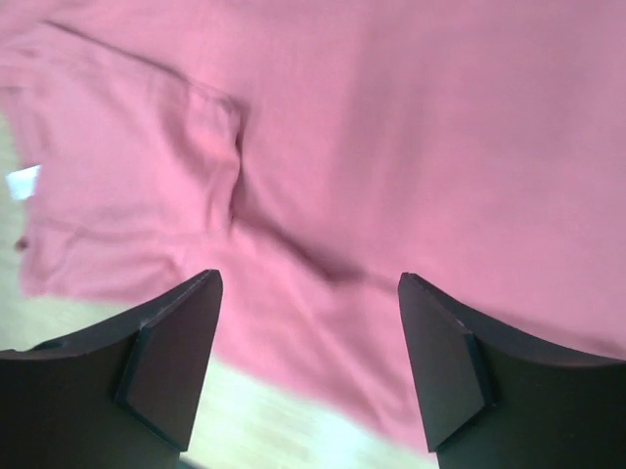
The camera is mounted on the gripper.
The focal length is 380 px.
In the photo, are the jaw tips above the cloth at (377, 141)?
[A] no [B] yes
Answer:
A
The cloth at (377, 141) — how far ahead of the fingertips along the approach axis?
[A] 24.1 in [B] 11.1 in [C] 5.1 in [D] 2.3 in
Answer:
C
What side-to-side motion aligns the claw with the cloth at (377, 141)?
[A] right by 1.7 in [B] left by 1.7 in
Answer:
A
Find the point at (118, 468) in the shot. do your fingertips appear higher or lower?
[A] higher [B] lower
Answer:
A
